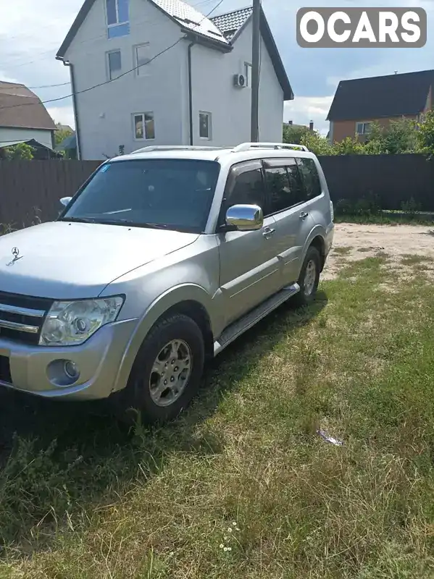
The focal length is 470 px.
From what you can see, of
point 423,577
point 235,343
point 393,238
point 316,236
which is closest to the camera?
point 423,577

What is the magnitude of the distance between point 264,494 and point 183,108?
18942 millimetres

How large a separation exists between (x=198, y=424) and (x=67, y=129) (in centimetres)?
6970

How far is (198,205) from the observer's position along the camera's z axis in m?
3.67

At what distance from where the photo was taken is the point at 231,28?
22031 mm

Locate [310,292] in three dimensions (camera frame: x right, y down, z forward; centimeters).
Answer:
(117, 4, 591)

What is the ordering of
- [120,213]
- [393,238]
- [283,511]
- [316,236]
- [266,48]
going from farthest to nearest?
[266,48], [393,238], [316,236], [120,213], [283,511]

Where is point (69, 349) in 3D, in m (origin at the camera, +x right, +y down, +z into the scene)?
(-0.80, 0.32, 2.56)

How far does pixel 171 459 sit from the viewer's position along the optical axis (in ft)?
9.13

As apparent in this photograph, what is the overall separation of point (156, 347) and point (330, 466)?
1218mm

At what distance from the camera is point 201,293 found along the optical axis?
3303 mm

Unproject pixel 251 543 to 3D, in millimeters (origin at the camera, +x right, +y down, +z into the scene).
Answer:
(158, 1180, 2186)

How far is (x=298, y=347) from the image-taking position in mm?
4484

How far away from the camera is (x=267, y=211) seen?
14.8 feet

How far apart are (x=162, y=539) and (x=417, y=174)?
51.2 feet

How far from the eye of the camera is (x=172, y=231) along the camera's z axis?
349 centimetres

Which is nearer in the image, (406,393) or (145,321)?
(145,321)

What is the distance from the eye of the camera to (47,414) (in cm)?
320

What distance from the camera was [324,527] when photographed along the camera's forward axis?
7.38 ft

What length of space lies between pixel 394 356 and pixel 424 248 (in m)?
6.35

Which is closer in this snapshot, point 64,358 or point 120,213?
point 64,358

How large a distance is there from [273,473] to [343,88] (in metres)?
51.2

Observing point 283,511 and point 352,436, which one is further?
point 352,436
